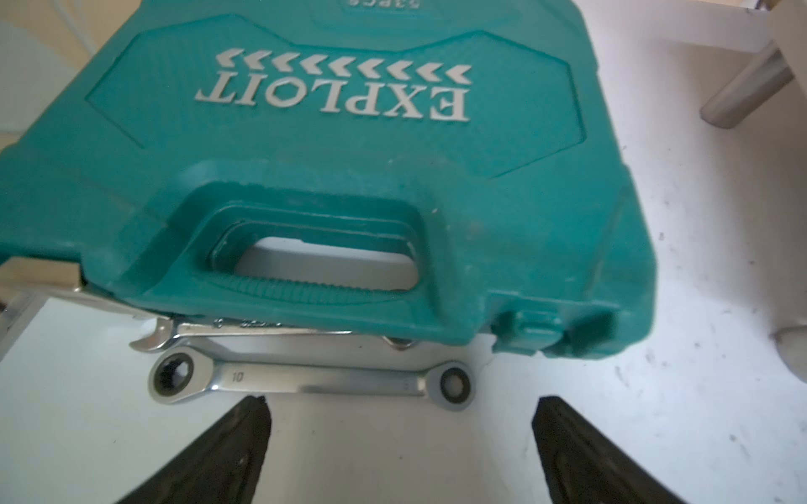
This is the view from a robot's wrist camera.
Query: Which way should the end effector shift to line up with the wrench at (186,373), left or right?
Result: left
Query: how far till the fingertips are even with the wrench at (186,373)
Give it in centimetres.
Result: around 2.5 cm
